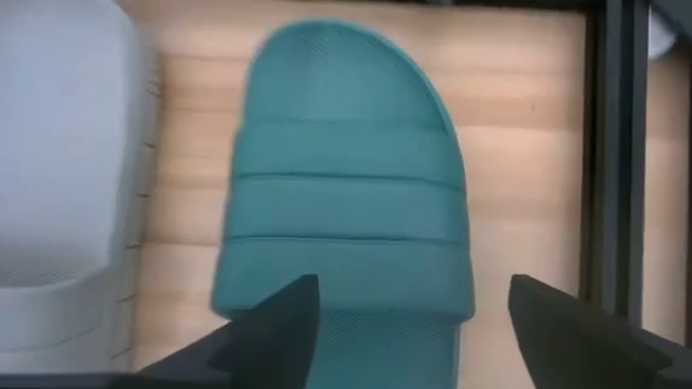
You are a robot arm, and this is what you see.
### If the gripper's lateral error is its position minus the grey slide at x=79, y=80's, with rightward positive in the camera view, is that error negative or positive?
positive

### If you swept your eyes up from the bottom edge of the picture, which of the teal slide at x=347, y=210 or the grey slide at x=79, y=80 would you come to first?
the teal slide

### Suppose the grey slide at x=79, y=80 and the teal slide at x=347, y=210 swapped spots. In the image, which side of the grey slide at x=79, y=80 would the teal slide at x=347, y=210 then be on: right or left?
left

